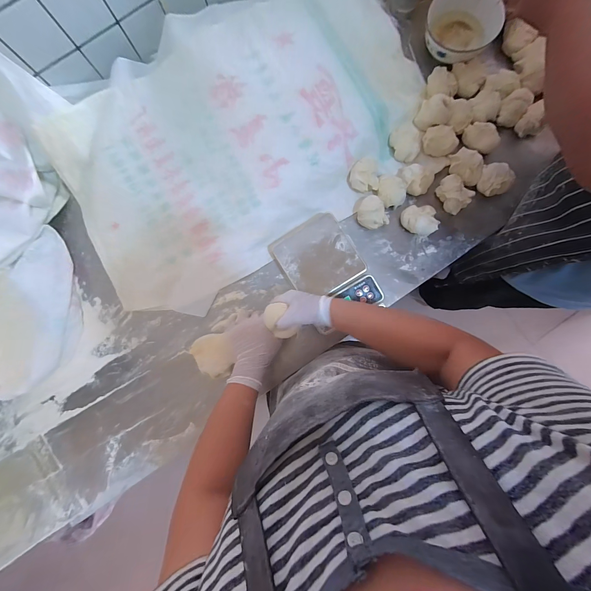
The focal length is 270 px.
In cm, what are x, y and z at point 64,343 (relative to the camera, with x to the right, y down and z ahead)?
(-50.6, 10.5, 60.1)

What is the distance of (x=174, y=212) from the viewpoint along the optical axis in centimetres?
61.8

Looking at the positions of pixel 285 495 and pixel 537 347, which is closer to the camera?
pixel 285 495

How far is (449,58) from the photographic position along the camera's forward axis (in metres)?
0.577

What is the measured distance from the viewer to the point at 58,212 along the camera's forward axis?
0.621m

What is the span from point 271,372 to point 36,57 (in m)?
0.814

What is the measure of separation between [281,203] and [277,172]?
0.198 feet

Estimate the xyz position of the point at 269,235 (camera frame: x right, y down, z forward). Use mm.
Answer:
(-55, -130, 590)

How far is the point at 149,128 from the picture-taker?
0.600 meters

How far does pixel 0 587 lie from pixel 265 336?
2615 mm

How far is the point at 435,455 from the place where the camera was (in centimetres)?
19.8

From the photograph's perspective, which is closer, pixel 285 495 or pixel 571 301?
pixel 285 495

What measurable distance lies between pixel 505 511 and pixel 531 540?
14 millimetres

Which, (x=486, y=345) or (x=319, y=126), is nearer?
(x=486, y=345)

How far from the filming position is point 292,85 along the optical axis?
537mm

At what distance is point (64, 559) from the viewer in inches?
61.93

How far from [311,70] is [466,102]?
13.67 inches

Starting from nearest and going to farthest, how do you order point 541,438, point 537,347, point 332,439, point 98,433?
1. point 541,438
2. point 332,439
3. point 98,433
4. point 537,347

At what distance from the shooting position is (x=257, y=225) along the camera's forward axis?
1.904 feet

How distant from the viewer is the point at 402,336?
1.329 feet

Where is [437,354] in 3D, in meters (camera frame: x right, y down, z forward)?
(0.191, 0.080, 0.368)

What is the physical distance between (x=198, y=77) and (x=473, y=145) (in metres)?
0.591

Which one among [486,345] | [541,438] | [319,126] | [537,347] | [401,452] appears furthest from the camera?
[537,347]
